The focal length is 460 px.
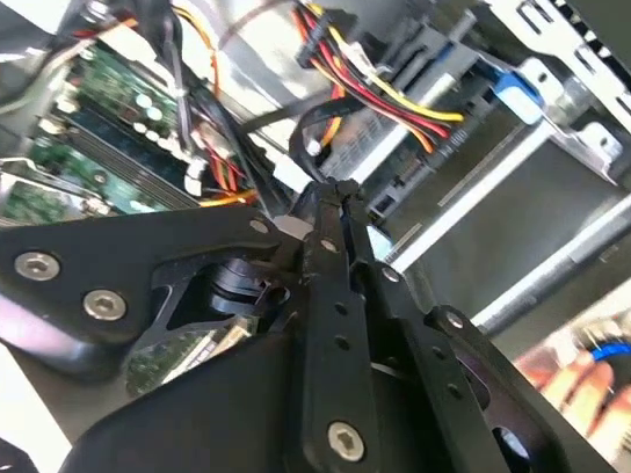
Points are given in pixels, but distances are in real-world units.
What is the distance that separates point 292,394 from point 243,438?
11 millimetres

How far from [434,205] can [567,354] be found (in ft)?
1.051

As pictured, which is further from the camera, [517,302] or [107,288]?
[517,302]

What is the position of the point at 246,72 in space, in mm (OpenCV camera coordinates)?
(-46, -110, 308)

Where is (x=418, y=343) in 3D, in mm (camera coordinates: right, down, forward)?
(21, 22, 93)

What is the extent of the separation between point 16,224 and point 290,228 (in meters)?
0.289

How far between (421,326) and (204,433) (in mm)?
55

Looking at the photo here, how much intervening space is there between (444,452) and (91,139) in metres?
0.285

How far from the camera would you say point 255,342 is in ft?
0.266

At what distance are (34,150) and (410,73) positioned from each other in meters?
0.259

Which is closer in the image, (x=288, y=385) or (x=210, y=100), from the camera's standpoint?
(x=288, y=385)

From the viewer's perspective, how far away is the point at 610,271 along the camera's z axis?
0.179 metres

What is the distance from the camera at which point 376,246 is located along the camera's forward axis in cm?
18.9

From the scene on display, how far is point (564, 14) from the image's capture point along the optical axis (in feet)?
0.453

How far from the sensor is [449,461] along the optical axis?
0.069 m

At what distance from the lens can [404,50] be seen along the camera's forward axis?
23.8cm

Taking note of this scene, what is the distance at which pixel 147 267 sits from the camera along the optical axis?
81 millimetres

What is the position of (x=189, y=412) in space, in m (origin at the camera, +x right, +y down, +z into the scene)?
(-0.017, 0.024, 0.063)

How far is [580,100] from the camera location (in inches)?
6.59

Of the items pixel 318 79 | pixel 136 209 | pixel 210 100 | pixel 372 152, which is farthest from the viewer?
pixel 136 209

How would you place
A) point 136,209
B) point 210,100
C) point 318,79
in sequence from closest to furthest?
point 210,100
point 318,79
point 136,209

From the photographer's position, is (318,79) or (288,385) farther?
(318,79)

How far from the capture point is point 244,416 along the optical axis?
0.066 metres
